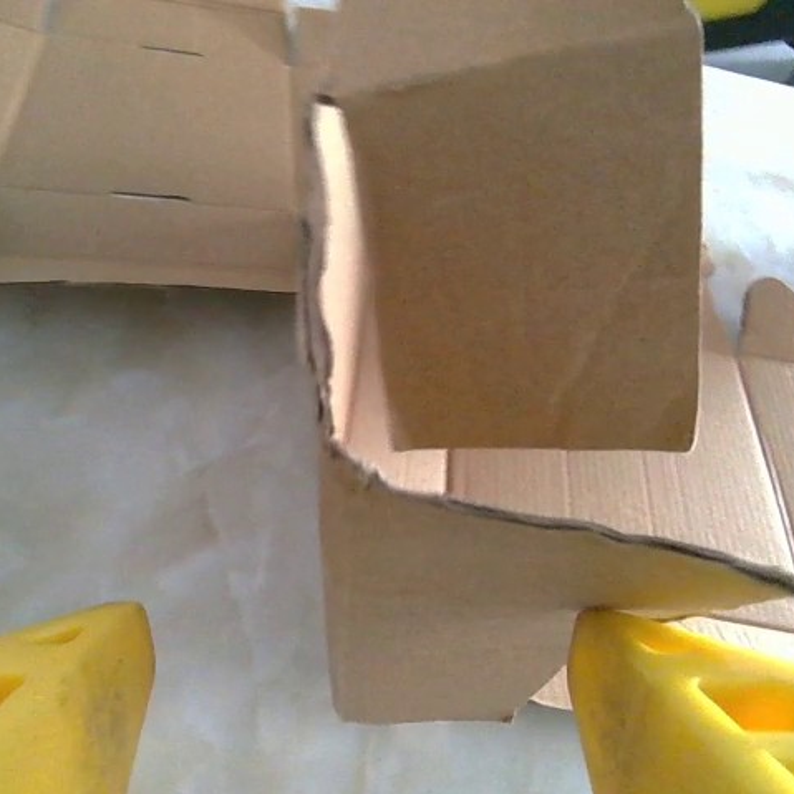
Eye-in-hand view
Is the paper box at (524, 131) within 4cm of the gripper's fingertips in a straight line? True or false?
false
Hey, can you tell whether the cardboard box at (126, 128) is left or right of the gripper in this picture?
left
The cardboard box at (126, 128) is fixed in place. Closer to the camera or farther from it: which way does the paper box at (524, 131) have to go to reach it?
farther
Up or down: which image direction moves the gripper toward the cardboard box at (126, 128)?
up
